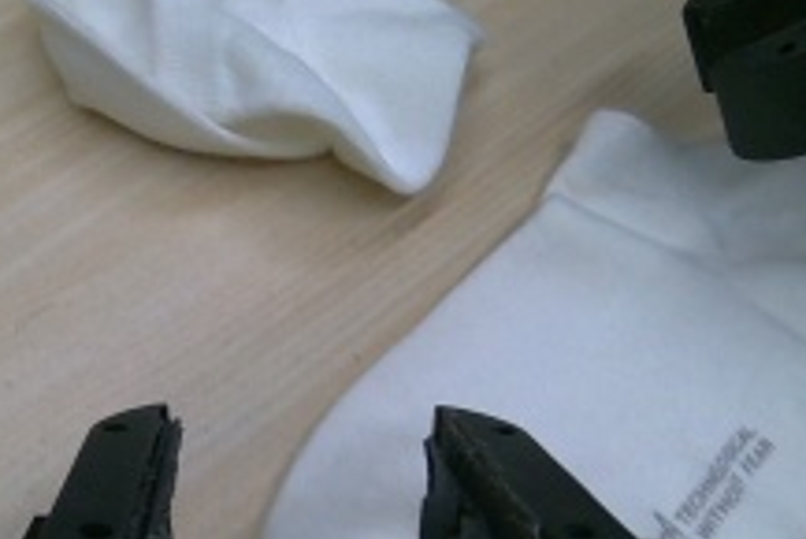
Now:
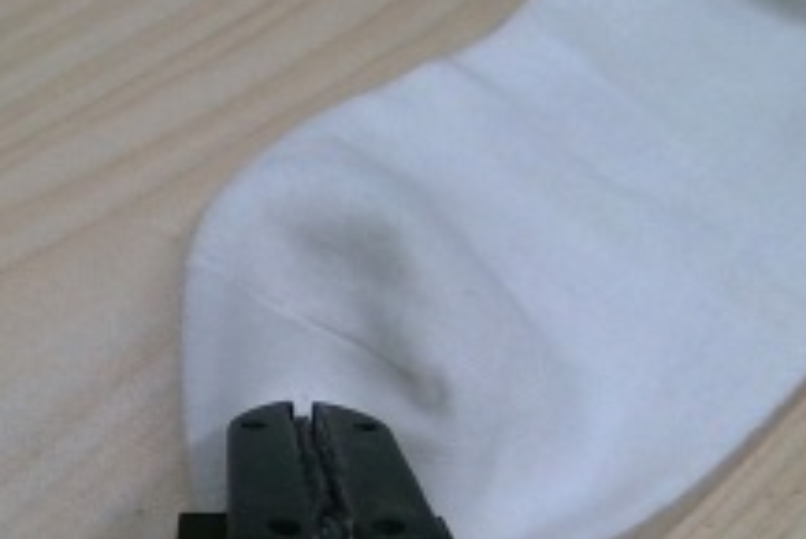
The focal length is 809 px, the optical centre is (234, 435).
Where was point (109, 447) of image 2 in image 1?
out of view
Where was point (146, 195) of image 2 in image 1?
out of view
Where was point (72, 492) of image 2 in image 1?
out of view
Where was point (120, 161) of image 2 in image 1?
out of view
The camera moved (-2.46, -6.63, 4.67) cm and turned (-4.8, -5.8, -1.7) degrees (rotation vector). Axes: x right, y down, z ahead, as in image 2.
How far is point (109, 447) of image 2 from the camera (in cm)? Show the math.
Match in image 1: out of view, so can't triangulate
Estimated depth ≈ 11.8 cm
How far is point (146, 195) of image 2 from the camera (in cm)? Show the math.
Match in image 1: out of view, so can't triangulate
Estimated depth ≈ 13.5 cm
